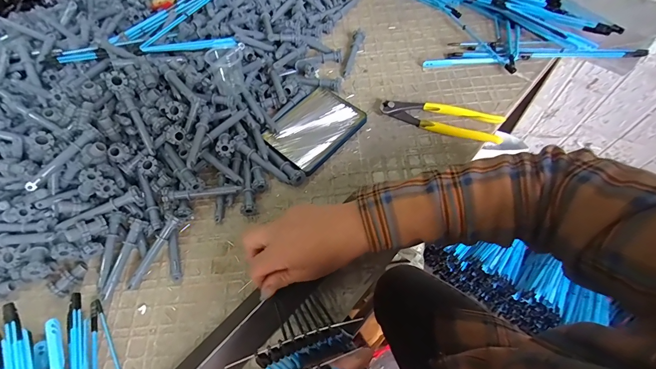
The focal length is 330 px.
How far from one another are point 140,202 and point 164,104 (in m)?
0.133

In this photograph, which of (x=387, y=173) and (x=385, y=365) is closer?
(x=387, y=173)

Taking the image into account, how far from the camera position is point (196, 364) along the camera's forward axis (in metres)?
0.318

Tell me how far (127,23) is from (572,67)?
2.777 feet

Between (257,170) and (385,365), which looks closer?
(257,170)

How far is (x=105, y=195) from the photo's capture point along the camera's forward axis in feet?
1.297

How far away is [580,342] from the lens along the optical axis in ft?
0.876

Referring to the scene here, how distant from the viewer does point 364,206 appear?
0.315 m

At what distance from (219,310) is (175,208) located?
138 mm

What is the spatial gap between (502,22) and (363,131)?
0.310 m

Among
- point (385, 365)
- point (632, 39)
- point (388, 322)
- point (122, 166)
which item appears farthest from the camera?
point (385, 365)

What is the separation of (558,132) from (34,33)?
1041 millimetres

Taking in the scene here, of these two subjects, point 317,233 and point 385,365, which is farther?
point 385,365

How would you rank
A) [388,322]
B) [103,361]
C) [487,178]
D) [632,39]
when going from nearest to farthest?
[487,178], [103,361], [632,39], [388,322]

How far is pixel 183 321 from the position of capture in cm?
36.2

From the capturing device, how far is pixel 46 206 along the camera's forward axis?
382 mm

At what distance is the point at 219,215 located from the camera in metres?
0.412

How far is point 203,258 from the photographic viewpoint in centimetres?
39.6

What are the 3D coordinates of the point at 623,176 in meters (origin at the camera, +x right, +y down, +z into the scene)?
(0.230, -0.007, 0.258)

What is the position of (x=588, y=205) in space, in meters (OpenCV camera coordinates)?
(0.202, 0.016, 0.258)

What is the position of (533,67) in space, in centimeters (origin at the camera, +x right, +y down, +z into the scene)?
(31.0, -17.6, 49.9)

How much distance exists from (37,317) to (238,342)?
0.244 metres

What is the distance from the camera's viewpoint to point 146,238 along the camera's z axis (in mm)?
407
